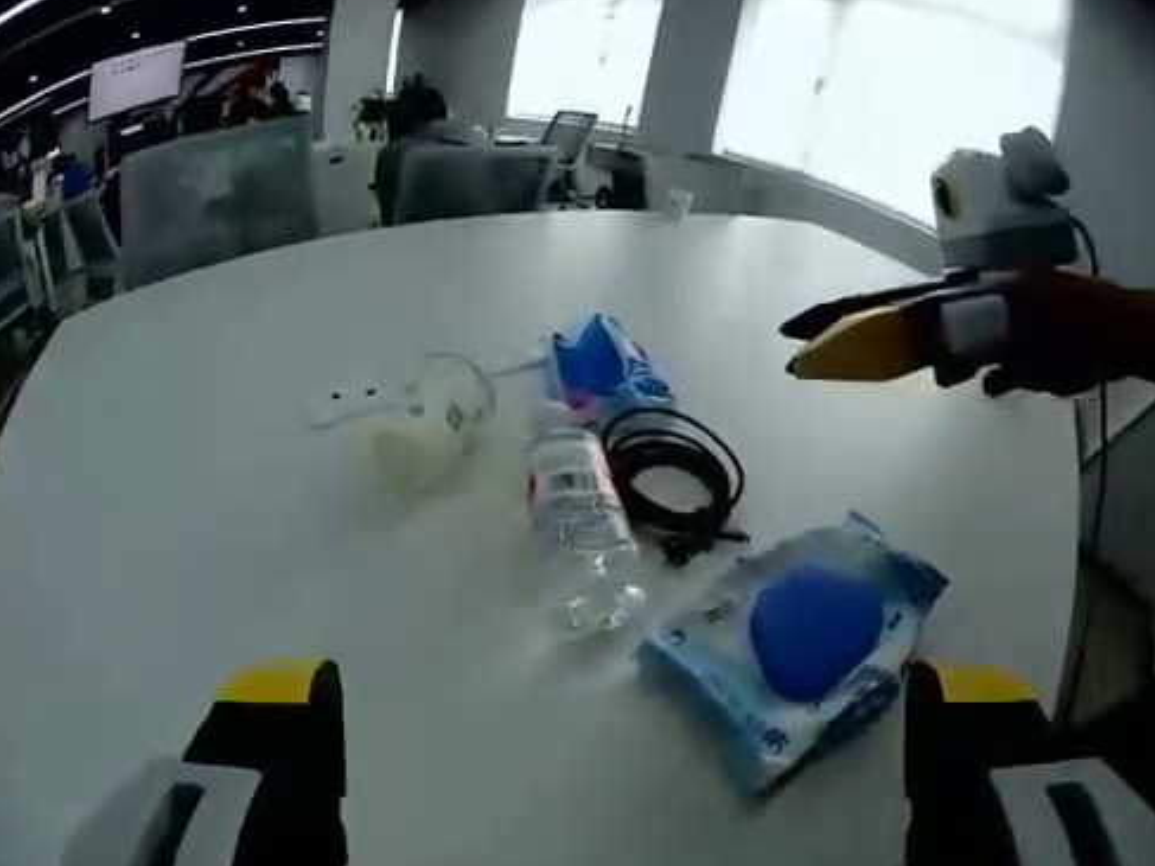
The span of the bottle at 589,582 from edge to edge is five centimetres.
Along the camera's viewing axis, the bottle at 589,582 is twenty-six centimetres out.
